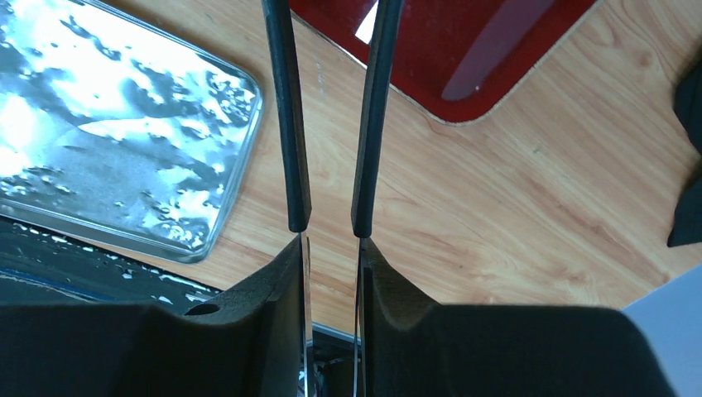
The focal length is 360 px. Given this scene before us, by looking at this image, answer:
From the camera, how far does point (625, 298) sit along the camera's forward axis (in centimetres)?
40.9

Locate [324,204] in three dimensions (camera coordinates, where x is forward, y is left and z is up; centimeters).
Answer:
(30.2, 1.9, -0.7)

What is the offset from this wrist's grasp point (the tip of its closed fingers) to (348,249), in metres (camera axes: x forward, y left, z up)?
(0.186, -0.007, -0.030)

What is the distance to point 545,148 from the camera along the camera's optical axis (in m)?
0.28

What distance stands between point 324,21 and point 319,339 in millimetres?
340

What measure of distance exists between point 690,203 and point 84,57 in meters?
0.49

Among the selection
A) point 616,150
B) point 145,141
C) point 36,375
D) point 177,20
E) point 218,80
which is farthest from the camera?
point 616,150

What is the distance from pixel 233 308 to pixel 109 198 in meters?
0.27

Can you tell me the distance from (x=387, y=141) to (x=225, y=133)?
11.9 cm

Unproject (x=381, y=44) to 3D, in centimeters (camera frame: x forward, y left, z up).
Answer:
(11.1, -1.0, 4.8)

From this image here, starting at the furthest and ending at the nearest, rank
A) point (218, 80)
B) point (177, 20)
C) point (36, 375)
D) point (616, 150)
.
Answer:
point (616, 150) → point (218, 80) → point (177, 20) → point (36, 375)

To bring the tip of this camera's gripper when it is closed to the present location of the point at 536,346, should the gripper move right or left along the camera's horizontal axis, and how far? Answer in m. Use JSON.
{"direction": "right", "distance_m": 0.023}

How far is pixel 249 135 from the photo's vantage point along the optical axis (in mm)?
258

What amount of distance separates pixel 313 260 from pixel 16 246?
259 mm

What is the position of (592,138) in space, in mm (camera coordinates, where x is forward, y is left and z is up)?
(279, -194, 46)

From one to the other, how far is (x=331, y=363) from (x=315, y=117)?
300 millimetres

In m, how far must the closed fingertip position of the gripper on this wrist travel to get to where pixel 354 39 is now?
0.14

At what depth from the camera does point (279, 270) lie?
0.10 meters

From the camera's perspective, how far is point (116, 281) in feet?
1.12

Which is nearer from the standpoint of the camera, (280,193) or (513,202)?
(280,193)

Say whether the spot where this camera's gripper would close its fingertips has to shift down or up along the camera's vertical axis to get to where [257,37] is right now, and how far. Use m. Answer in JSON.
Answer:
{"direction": "up", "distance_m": 0.119}

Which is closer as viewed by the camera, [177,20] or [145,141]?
[177,20]

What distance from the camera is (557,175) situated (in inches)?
11.78

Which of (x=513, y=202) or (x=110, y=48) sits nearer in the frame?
(x=110, y=48)

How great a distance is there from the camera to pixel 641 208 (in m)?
0.33

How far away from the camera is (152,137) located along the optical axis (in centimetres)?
25.4

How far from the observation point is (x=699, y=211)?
0.32 meters
